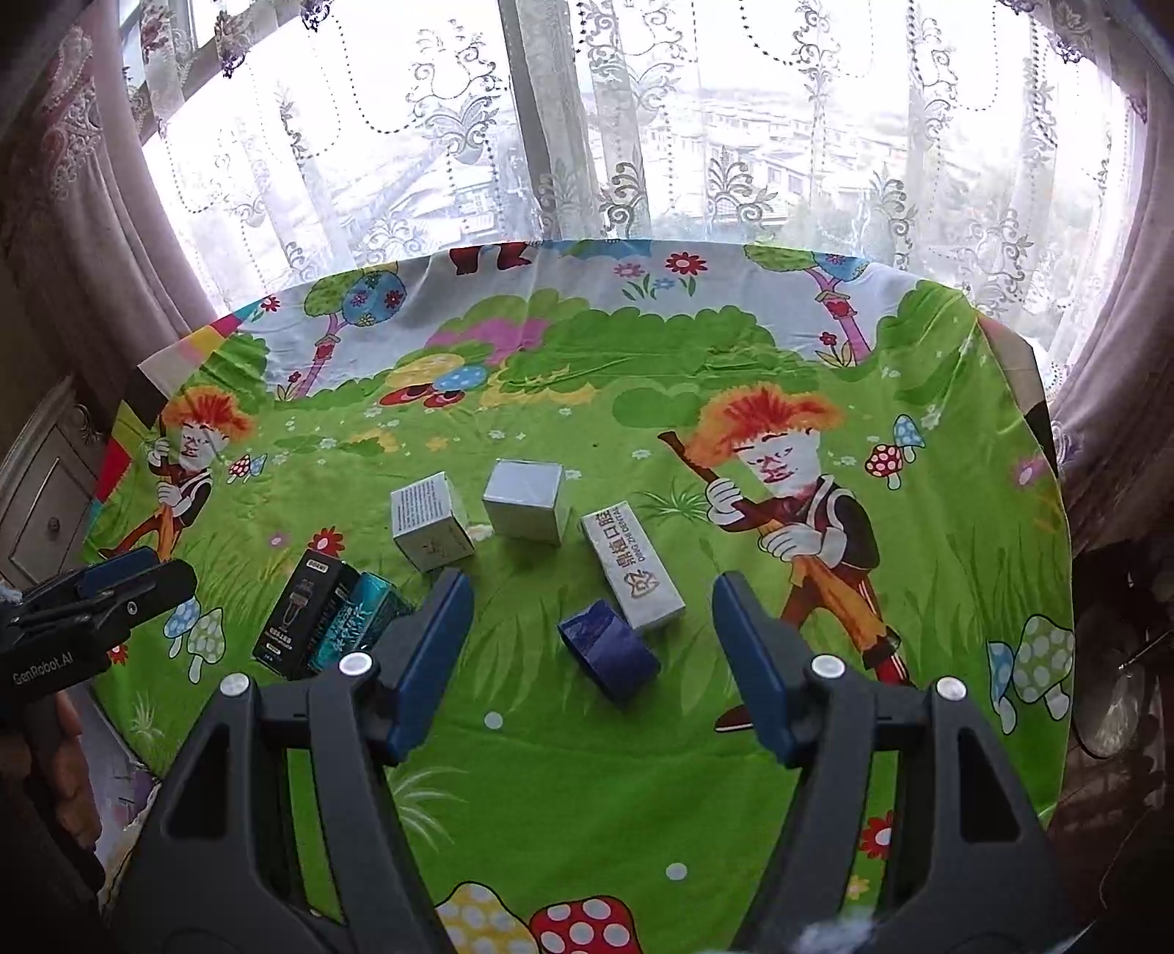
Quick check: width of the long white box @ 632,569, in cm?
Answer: ~3.1 cm.
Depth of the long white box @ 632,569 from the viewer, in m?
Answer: ~0.240 m.
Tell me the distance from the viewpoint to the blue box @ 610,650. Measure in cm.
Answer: ~20.1 cm.
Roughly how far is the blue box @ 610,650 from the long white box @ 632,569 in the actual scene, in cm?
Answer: ~5.1 cm.
